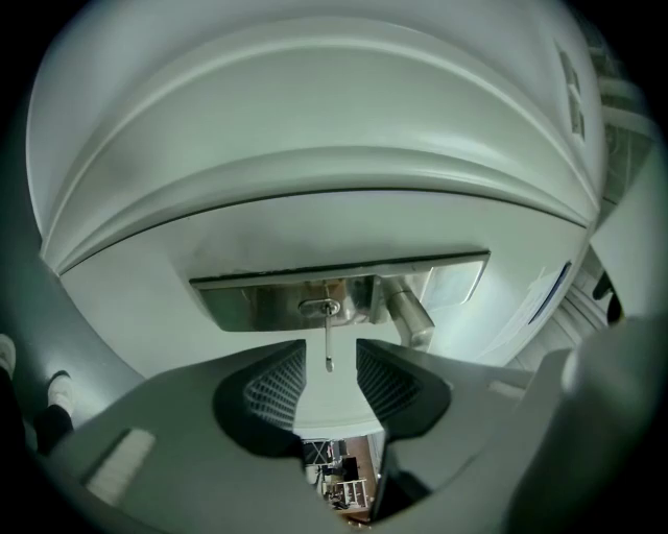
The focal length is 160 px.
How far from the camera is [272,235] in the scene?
110 mm

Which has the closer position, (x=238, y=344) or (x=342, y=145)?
(x=342, y=145)

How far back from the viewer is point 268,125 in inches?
2.77

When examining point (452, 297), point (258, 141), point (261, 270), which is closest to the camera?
point (258, 141)

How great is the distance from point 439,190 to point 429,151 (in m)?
0.03

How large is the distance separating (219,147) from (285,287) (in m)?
0.11

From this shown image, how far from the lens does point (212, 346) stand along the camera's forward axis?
171mm

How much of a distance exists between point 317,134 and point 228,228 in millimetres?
90

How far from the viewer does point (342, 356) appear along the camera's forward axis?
208 mm

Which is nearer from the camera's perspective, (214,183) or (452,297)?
(214,183)

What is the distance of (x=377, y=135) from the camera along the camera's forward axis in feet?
0.27

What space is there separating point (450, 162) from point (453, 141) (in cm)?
1.6

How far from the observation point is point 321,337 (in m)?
0.18

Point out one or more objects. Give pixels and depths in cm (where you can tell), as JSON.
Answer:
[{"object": "door", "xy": [313, 125], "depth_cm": 7.4}, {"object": "key", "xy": [329, 342]}, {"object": "lock plate", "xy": [261, 304], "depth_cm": 12.8}]

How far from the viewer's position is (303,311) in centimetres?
13.7

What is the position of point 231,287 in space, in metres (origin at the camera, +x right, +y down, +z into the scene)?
(-0.085, 0.018, 0.117)

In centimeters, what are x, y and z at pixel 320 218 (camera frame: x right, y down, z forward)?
(-0.9, -3.4, 10.8)

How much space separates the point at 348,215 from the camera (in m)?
0.11
